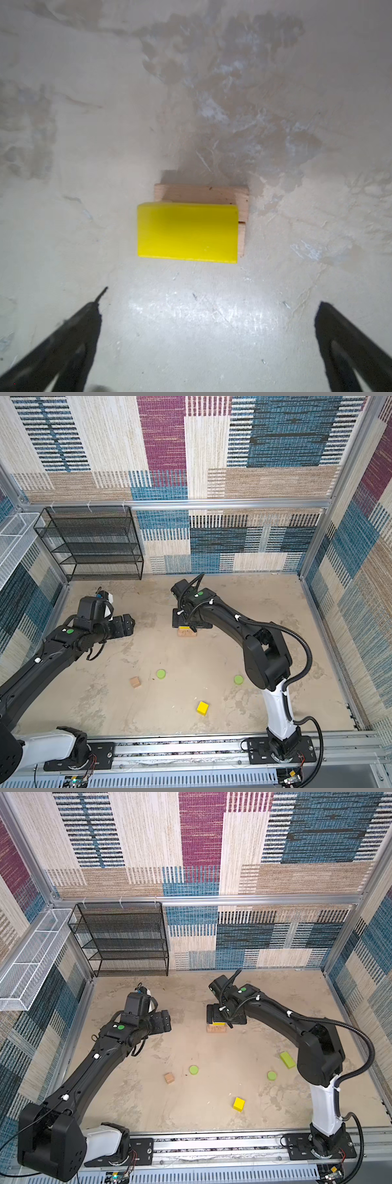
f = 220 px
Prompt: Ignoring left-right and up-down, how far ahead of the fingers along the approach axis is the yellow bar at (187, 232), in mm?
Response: 47 millimetres.

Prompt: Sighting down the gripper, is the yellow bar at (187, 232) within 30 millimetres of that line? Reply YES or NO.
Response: YES.

